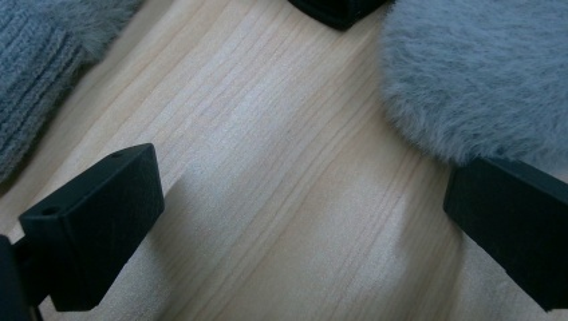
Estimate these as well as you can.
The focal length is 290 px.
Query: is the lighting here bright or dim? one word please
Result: dim
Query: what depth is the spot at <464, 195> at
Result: about 7.9 centimeters
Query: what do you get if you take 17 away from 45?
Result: taking 17 away from 45 leaves 28.
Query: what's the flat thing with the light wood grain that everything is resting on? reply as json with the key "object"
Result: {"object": "table"}
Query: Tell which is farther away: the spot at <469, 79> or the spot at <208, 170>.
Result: the spot at <208, 170>
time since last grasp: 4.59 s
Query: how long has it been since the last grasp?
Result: 4.59 seconds
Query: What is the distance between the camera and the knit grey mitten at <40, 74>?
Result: about 10.5 centimeters
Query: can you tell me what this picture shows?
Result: a close-up of two black gripper fingers over a light wood surface, with soft grey fuzzy and knit items near the top corners.
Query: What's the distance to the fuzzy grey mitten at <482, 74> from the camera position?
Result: about 7.7 centimeters
